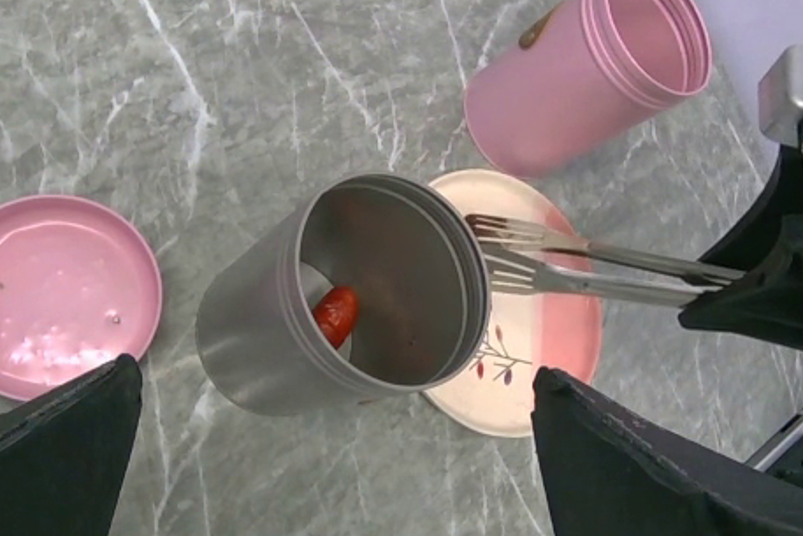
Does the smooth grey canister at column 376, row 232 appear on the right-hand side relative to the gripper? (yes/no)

Yes.

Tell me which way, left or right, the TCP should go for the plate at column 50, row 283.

Pretty sure it's left.

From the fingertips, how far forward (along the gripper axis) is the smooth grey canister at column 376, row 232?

Looks like 19.0cm.

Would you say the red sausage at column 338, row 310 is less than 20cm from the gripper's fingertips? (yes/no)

No.

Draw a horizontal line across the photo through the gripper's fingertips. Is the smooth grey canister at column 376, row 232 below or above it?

In the photo, the smooth grey canister at column 376, row 232 is above the gripper's fingertips.

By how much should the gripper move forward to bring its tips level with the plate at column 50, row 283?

Approximately 16.6cm.

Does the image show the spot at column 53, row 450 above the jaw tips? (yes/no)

No.

